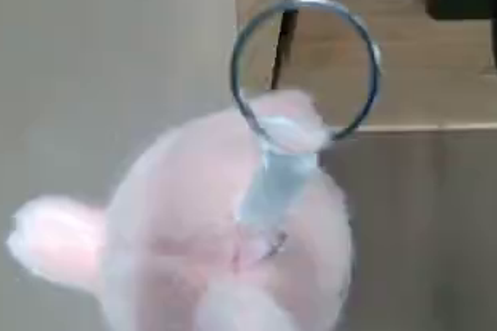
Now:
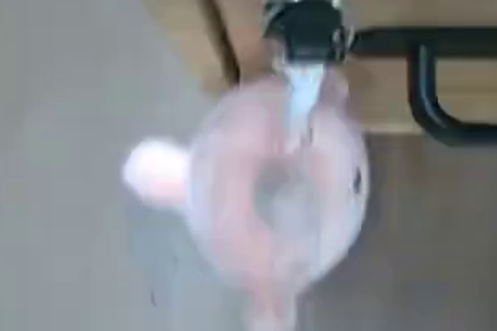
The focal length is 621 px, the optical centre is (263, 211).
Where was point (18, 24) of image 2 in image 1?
[14, 43]
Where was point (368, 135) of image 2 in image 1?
[387, 136]
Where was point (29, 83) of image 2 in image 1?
[29, 104]
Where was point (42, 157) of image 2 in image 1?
[46, 180]
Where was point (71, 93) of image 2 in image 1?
[74, 111]
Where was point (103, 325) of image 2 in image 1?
out of view
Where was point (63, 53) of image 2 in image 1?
[63, 70]
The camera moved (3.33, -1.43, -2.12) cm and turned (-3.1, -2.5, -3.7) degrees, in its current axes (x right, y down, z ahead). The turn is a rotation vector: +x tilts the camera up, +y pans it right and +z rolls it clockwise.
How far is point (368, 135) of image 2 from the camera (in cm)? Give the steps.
Same point in image 1: (387, 136)
Lens distortion: small
Without the rotation = (387, 136) rotated by (3.1, 2.5, 3.7) degrees = (422, 110)
Shift in x = 422 - 368 = 54 px
Pixels from centre = 422 - 263 = 159 px
Depth = (focal length * move right - pixels from centre * move ahead) / shift = (621 * 3.33 - 159 * (-2.12)) / 54 = (2067.93 - (-337.08)) / 54 = 2405.01 / 54 = 44.5 cm
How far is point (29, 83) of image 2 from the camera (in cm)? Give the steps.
Same point in image 1: (29, 104)
Lens distortion: small
Without the rotation = (29, 104) rotated by (3.1, 2.5, 3.7) degrees = (65, 57)
Shift in x = 65 - 29 = 36 px
Pixels from centre = 65 - 263 = -198 px
Depth = (focal length * move right - pixels from centre * move ahead) / shift = (621 * 3.33 - (-198) * (-2.12)) / 36 = (2067.93 - 419.76) / 36 = 1648.17 / 36 = 45.8 cm
